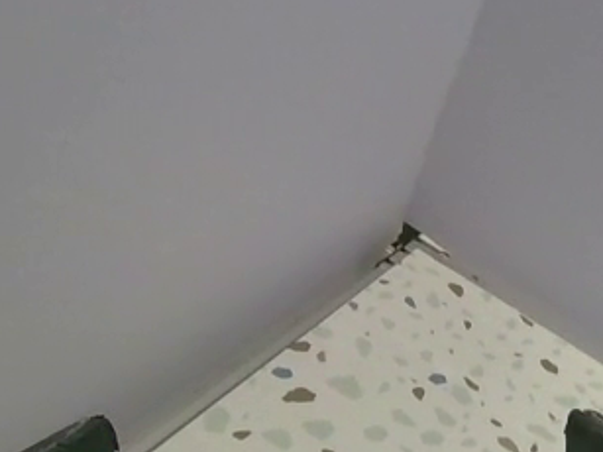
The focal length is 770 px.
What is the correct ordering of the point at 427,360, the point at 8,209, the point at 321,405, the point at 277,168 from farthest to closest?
the point at 427,360 > the point at 321,405 > the point at 277,168 > the point at 8,209

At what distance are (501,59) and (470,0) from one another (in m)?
0.065

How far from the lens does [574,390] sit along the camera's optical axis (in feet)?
2.129

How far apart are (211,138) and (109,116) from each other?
0.284 feet

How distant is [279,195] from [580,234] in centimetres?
30.6

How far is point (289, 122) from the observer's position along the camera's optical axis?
1.716 ft

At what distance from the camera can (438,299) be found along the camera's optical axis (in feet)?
2.337

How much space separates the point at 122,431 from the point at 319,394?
147 millimetres

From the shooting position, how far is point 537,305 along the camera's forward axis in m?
0.740

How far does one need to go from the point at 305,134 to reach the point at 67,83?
222 millimetres

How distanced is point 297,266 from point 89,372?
8.64 inches

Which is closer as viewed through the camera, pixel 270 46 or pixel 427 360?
pixel 270 46

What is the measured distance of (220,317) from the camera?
0.588m

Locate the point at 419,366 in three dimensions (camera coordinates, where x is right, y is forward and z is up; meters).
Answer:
(0.100, 0.633, -0.118)

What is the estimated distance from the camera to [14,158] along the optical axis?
35.2 cm

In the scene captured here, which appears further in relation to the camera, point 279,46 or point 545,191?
point 545,191

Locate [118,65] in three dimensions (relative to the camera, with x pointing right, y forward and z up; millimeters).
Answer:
(-83, 372, 73)

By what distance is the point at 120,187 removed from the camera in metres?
0.420

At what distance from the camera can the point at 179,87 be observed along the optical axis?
0.415 metres

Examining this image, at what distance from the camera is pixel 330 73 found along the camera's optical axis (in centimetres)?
53.3

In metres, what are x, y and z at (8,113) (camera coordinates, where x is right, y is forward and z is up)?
(-0.120, 0.337, 0.046)

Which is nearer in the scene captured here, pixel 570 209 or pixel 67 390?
pixel 67 390

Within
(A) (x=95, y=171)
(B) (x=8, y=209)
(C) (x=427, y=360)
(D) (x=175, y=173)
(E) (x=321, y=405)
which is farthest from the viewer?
(C) (x=427, y=360)
